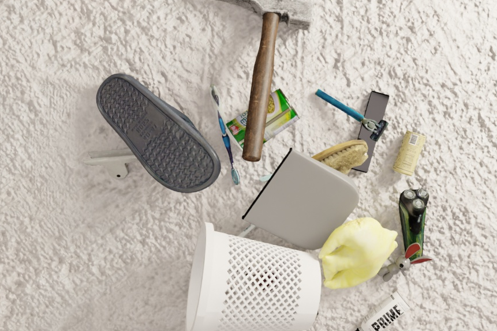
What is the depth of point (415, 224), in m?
0.960
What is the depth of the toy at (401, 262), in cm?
99.3
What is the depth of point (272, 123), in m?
0.905
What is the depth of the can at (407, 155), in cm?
98.0
